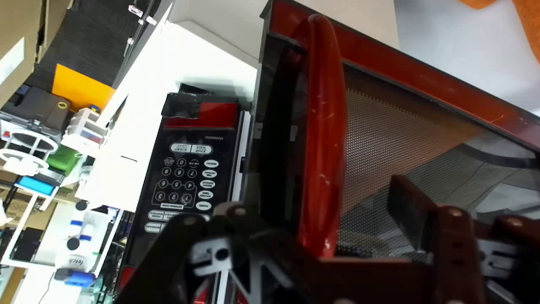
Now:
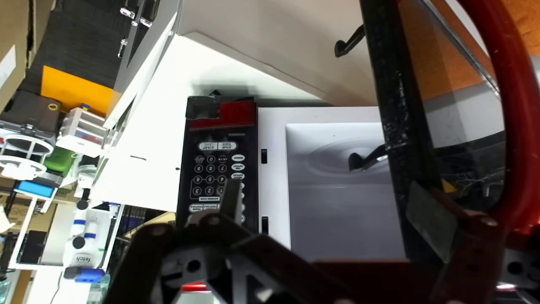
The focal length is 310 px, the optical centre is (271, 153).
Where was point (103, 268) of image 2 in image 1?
[96, 273]
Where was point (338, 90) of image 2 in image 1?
hidden
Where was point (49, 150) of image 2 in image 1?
[53, 148]
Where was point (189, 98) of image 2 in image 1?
[169, 94]
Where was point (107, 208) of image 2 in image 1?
[105, 211]
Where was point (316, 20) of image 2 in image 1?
hidden
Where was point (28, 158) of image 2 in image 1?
[31, 153]
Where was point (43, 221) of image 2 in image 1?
[41, 219]
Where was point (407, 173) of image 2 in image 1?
moved
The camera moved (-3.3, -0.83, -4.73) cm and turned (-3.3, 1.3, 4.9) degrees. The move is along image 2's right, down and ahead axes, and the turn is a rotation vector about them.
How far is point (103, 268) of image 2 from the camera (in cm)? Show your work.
Match in image 1: (96, 273)
Lens distortion: small
With the camera's turn undone = (96, 273) rotated by (3.3, -1.3, -4.9) degrees = (101, 269)
Parallax in x = 101 - 103 = -2 px, too small to triangulate
Depth ≈ 466.9 cm
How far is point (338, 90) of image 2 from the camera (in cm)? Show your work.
Match in image 1: hidden, so can't triangulate
Depth ≈ 52.6 cm
